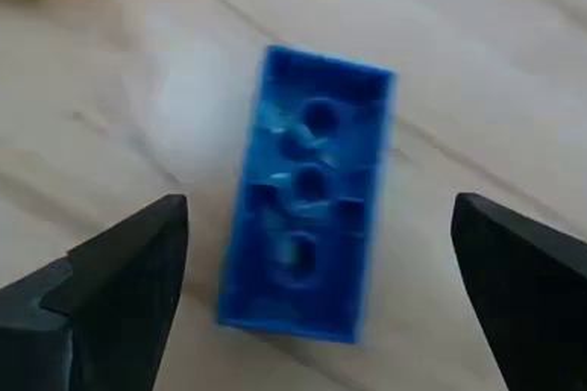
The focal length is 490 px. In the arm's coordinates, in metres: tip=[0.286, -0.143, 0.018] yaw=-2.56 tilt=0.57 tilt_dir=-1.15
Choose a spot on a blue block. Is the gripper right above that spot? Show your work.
Blue block: at (291, 287)
Spot straight below the gripper: (314, 217)
Offset right in the image ≈ -0.005 m
Offset up in the image ≈ -0.016 m
Image right, in the arm's axes = (cos(yaw), sin(yaw)) = (cos(-2.56), sin(-2.56)) = (-0.836, -0.549)
Image up, in the arm's axes = (-sin(yaw), cos(yaw)) = (0.549, -0.836)
Move = offset right · image right + offset up · image up = -0.005 · (-0.836, -0.549) + (-0.016) · (0.549, -0.836) = (-0.005, 0.016) m
Target = tip + move = (0.286, -0.143) + (-0.005, 0.016) = (0.281, -0.127) m
Length of the move = √((-0.005)² + 0.016²) = 0.017 m
Lined up (within 0.02 m)? 0.017 < 0.02, so yes
